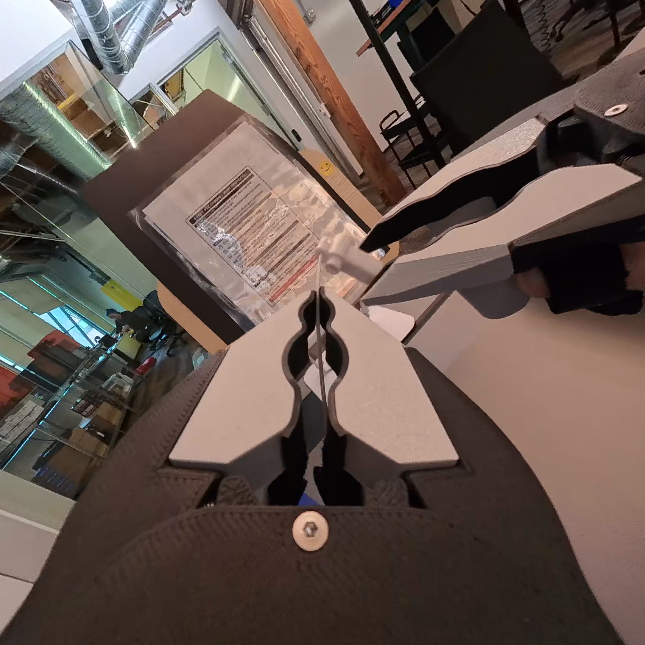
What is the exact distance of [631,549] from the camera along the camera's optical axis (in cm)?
22.7

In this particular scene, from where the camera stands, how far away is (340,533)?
5.0 cm

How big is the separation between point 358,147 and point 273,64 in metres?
2.347

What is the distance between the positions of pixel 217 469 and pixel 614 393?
38.4 cm

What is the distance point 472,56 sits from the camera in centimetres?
89.0

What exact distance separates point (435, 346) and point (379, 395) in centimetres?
43.5

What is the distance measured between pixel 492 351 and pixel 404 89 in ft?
6.217

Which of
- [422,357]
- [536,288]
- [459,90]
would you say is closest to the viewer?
[422,357]

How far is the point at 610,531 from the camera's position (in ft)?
0.785

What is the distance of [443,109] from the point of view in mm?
854

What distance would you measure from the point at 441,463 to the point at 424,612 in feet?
0.087

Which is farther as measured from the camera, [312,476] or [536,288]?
[312,476]

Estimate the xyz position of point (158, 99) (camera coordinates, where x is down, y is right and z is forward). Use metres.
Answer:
(-2.419, -1.787, 3.262)

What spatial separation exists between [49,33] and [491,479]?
121.55 inches

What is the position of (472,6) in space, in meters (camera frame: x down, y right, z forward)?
(-4.131, 1.952, 3.951)

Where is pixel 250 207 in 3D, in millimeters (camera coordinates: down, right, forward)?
(-174, -108, 455)

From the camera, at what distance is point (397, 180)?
3065mm

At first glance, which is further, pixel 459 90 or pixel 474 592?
pixel 459 90

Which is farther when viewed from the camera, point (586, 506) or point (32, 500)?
point (32, 500)

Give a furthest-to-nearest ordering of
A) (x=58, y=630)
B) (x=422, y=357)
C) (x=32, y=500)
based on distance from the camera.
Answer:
(x=32, y=500), (x=422, y=357), (x=58, y=630)

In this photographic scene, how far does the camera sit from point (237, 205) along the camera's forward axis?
0.452 m

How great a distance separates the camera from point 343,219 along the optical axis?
0.481m

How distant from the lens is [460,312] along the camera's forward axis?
19.66 inches
